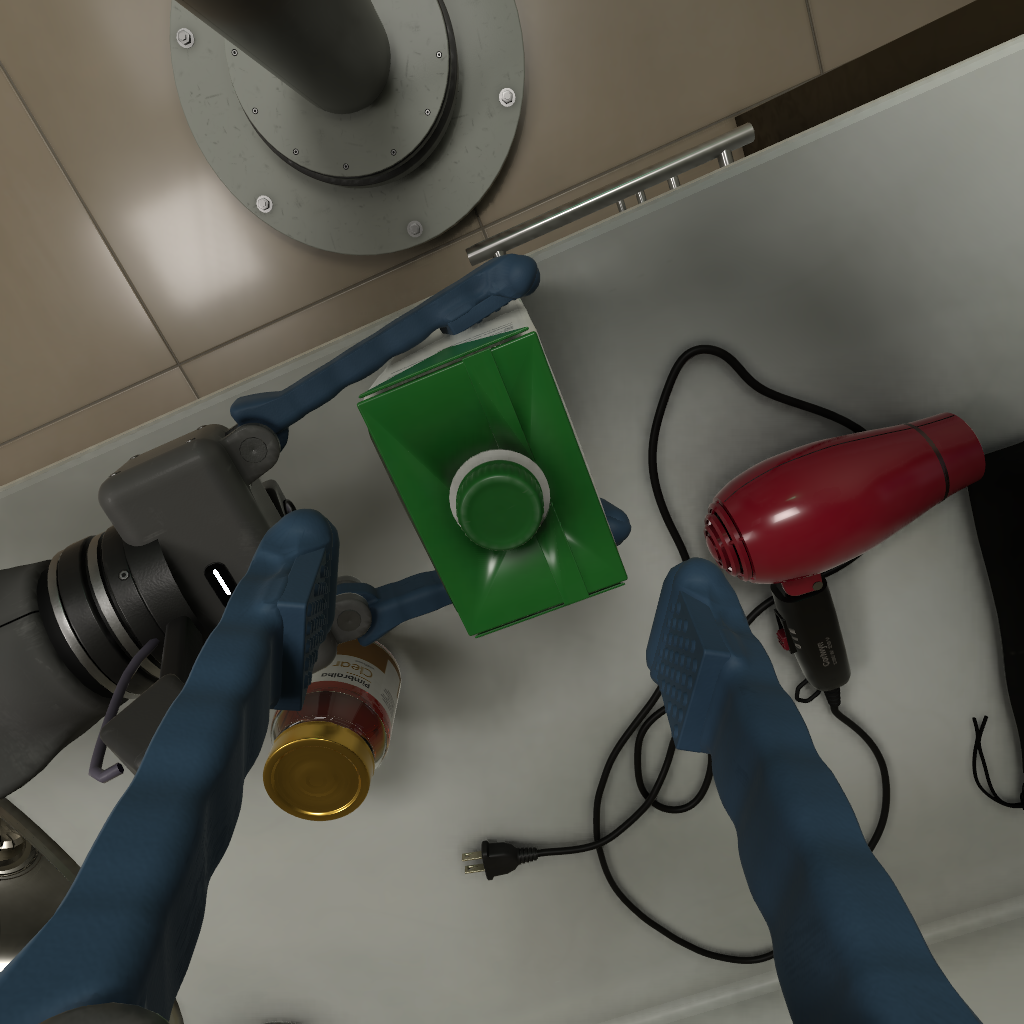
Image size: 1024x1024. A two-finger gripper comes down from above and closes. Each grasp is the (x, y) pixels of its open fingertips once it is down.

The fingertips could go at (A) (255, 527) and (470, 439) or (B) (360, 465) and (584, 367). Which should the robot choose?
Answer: B

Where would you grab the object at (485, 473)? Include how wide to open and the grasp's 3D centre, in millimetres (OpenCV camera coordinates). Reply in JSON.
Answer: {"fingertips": [[385, 523], [612, 436]], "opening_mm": 83, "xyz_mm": [-5, -11, 237]}

